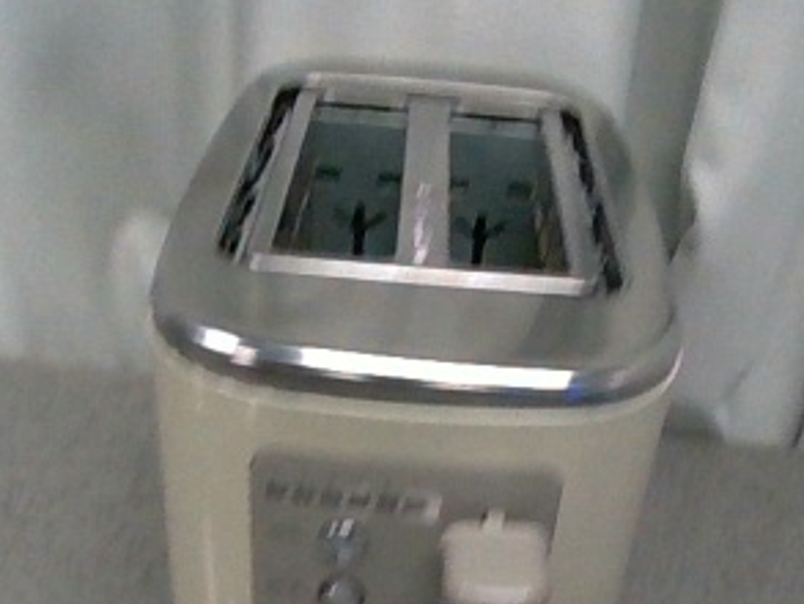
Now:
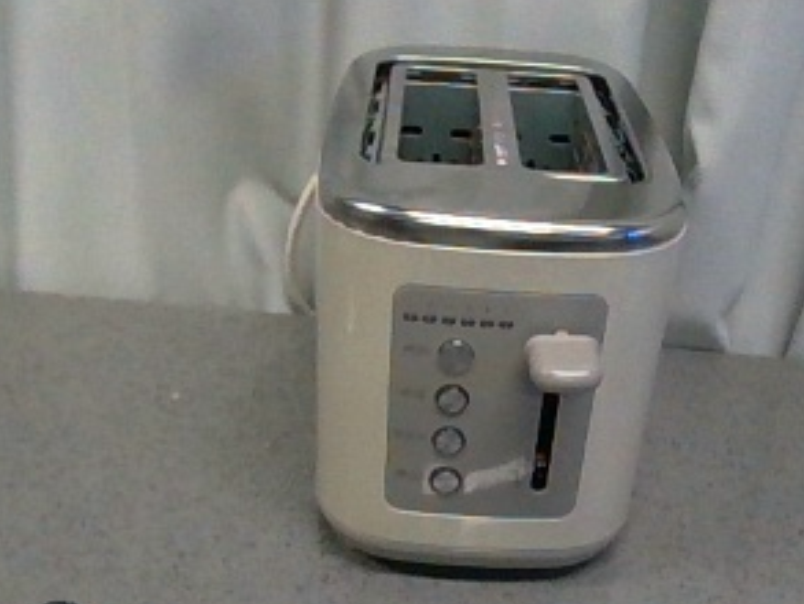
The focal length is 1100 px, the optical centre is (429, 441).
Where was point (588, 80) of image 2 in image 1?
[557, 117]
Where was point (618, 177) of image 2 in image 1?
[586, 281]
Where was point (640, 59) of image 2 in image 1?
[628, 79]
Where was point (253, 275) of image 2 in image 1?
[147, 331]
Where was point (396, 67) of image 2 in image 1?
[302, 95]
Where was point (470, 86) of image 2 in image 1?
[399, 123]
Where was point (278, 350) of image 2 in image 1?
hidden
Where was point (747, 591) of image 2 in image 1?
out of view
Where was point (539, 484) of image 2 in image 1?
out of view
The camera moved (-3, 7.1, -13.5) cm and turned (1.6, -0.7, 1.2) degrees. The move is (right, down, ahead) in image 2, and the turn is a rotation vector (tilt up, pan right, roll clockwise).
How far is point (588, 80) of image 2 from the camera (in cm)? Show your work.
In image 1: (557, 117)
Lens distortion: small
With the camera's turn undone = (557, 117) rotated by (-1.6, 0.7, -1.2) degrees = (563, 147)
Parallax in y = 147 - 80 = 67 px
Pixels from centre = 147 - 441 = -294 px
Depth = (focal length * move down - pixels from centre * move ahead) / parallax = (1100 * 7.1 - (-294) * (-13.5)) / 67 = (7810 - 3969) / 67 = 3841 / 67 = 57.3 cm
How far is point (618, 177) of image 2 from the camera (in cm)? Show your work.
In image 1: (586, 281)
Lens distortion: small
With the camera's turn undone = (586, 281) rotated by (-1.6, 0.7, -1.2) degrees = (596, 309)
Parallax in y = 309 - 177 = 132 px
Pixels from centre = 309 - 441 = -132 px
Depth = (focal length * move down - pixels from centre * move ahead) / parallax = (1100 * 7.1 - (-132) * (-13.5)) / 132 = (7810 - 1782) / 132 = 6028 / 132 = 45.7 cm
